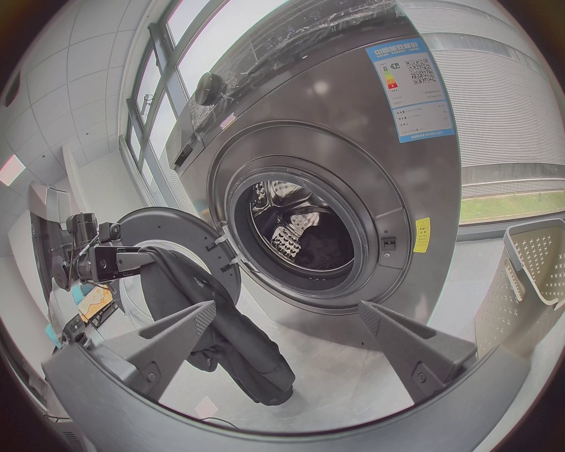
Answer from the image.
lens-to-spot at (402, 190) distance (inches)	5.9
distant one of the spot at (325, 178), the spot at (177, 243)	spot at (177, 243)
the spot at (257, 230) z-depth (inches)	17.7
